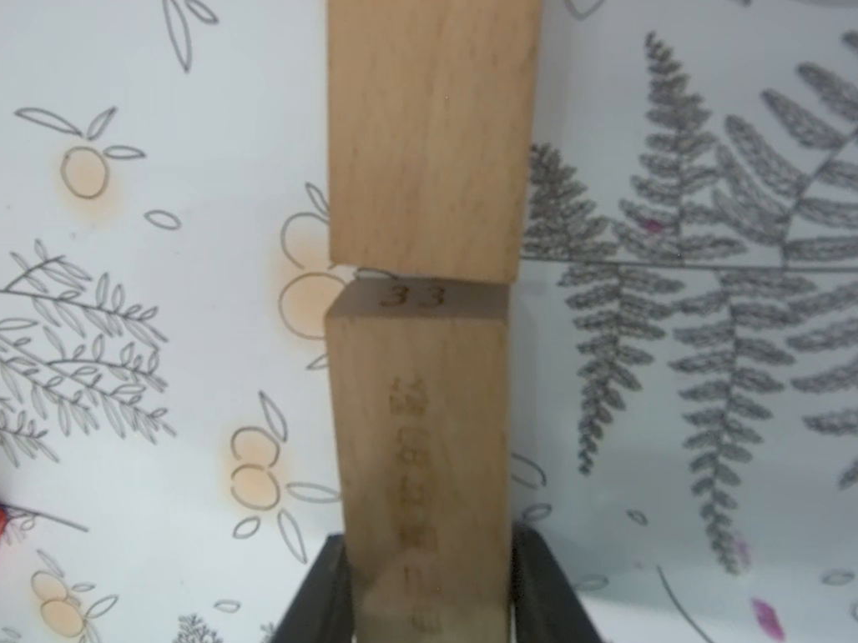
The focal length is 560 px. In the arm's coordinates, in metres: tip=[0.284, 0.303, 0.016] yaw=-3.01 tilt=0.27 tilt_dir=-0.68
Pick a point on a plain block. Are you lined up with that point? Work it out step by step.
Plain block: pixel (422, 433)
Where the gripper would land: (428, 563)
Error right in the picture ≈ 0.000 m
Error up in the picture ≈ 0.029 m
Picture right, in the arm's axes = (cos(yaw), sin(yaw)) = (cos(-3.01), sin(-3.01)) = (-0.991, -0.131)
Picture up, in the arm's axes = (-sin(yaw), cos(yaw)) = (0.131, -0.991)
Move = error right * picture right + error up * picture up = 0.000 * (-0.991, -0.131) + 0.029 * (0.131, -0.991) = (0.004, -0.029) m
Target = tip + move = (0.284, 0.303) + (0.004, -0.029) = (0.288, 0.274) m
Distance to move = sqrt(0.004^2 + (-0.029)^2) = 0.029 m
Lined up (within 0.02 m)? 0.029 >= 0.02, so no
